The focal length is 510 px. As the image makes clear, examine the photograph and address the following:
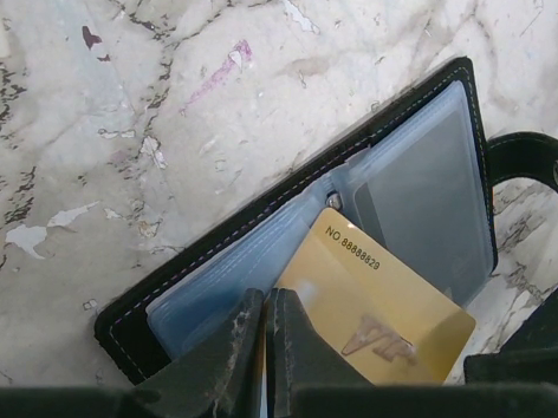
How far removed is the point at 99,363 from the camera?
132 mm

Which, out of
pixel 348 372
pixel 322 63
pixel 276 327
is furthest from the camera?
pixel 322 63

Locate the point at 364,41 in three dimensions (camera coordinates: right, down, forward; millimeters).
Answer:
(27, -52, 162)

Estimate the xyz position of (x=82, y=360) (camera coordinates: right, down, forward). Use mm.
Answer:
(-50, 39, 129)

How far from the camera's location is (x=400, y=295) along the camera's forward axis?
174mm

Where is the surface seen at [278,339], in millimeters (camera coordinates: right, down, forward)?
(0, 26, 101)

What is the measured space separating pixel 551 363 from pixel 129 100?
13.9 centimetres

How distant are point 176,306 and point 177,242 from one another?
0.017 metres

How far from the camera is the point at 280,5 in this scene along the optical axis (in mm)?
141

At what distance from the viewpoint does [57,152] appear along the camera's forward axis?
0.116 m

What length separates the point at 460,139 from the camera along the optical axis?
19.4cm

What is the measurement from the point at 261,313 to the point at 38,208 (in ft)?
0.191

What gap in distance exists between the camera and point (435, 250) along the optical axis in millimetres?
197

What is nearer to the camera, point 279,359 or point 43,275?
point 279,359

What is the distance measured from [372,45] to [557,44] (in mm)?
119

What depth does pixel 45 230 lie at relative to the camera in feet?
0.386

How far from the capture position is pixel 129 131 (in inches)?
4.90

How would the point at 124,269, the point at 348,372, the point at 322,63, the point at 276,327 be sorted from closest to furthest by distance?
the point at 348,372 → the point at 276,327 → the point at 124,269 → the point at 322,63

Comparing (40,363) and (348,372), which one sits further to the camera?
(40,363)

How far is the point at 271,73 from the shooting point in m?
0.144

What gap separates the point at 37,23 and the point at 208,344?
0.074 metres

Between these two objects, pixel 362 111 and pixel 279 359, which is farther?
pixel 362 111

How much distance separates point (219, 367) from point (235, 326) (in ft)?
0.079
